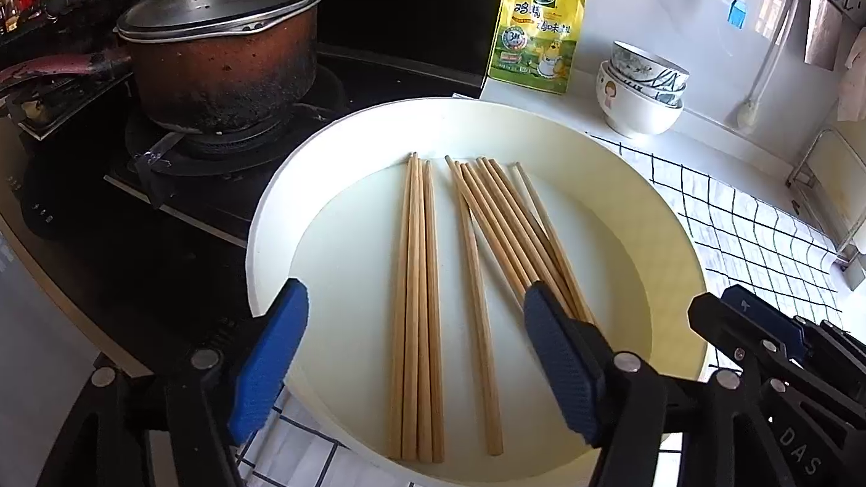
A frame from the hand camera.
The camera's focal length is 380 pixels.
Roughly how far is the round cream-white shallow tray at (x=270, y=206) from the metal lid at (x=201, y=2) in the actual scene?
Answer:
roughly 17.1 centimetres
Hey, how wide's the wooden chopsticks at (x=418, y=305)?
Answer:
Around 2.8 centimetres, I'd say.
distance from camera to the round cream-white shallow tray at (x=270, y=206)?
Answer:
About 20.3 centimetres.
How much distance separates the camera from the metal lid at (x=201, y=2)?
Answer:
Looks like 22.6 centimetres.
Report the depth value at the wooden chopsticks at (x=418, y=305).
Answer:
About 22.2 centimetres from the camera.
